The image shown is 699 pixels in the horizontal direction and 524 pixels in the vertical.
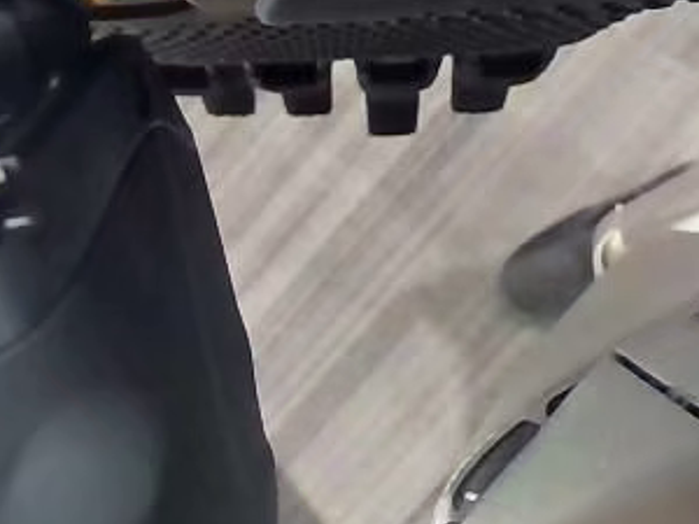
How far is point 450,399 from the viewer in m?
0.647

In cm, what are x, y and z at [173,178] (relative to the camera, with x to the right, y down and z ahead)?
(-1.8, -0.8, 7.0)

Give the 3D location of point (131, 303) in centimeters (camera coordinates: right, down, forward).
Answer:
(-2.0, 0.4, 6.4)

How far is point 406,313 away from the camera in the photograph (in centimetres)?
65.5

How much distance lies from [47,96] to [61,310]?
18 millimetres

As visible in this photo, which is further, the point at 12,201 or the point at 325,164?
the point at 325,164

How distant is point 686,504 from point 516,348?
461 mm

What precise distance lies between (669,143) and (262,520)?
59.5cm

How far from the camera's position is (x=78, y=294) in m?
0.059

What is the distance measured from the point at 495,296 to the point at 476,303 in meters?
0.017

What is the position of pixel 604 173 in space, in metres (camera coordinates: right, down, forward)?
(0.213, -0.076, 0.613)

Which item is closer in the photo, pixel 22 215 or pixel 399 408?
pixel 22 215

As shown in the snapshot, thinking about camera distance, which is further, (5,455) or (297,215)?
(297,215)

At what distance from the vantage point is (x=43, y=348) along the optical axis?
0.058 m

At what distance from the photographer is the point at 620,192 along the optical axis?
2.004 ft

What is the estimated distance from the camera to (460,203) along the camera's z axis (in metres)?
0.642

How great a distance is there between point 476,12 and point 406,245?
58.6 cm

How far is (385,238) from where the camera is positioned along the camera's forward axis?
65.9 centimetres

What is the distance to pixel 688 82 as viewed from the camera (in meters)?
0.595

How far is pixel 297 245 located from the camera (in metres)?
0.679

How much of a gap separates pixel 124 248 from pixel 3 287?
0.012 meters
